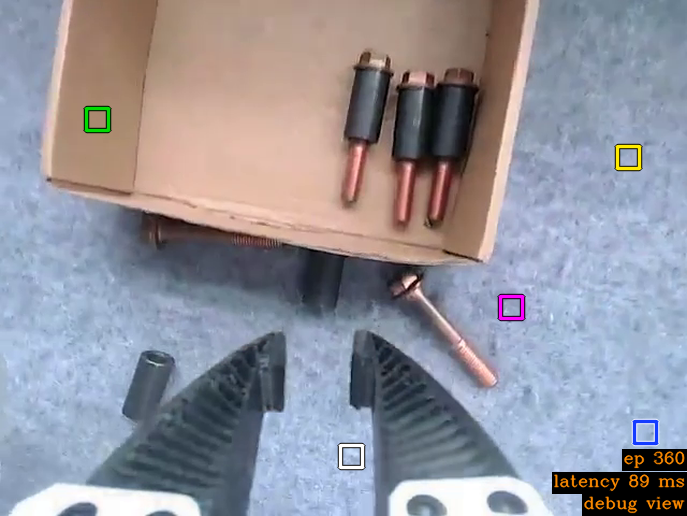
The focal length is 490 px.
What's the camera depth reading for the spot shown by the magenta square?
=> ~25.5 cm.
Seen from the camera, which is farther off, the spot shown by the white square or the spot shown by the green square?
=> The spot shown by the white square.
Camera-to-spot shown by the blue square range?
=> ~25.0 cm.
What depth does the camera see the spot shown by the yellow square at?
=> ~24.6 cm.
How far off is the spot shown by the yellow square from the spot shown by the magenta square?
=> ~9.5 cm.
